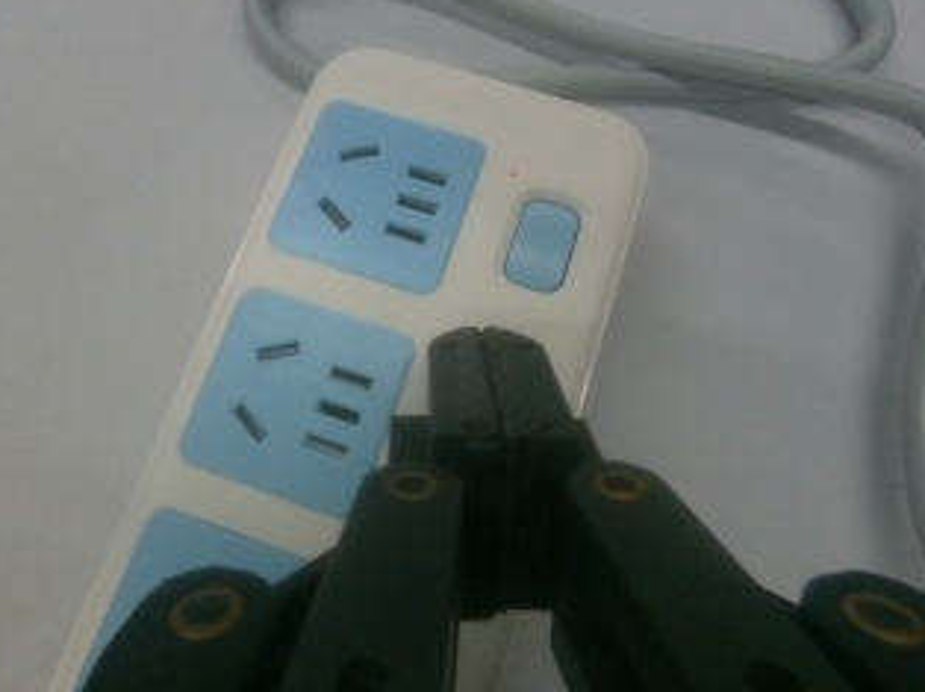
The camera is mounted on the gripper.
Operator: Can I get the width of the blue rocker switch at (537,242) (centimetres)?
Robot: 1.0 centimeters
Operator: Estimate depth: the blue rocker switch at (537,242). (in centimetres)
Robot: 11.9 centimeters
